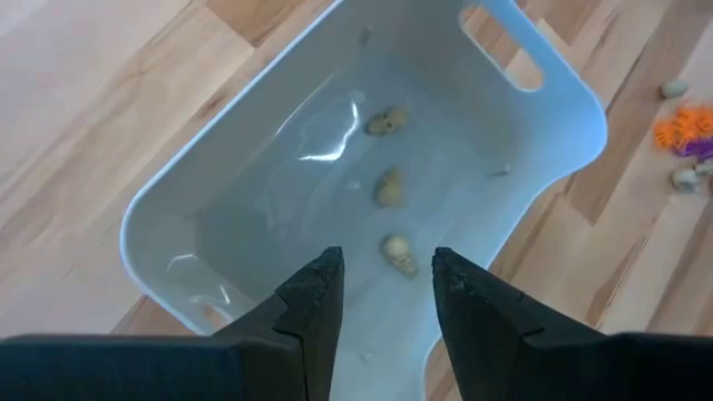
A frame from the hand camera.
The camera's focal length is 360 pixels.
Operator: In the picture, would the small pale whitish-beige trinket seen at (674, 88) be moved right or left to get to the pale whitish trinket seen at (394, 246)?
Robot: left
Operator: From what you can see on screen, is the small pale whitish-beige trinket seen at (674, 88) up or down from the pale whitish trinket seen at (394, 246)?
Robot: up
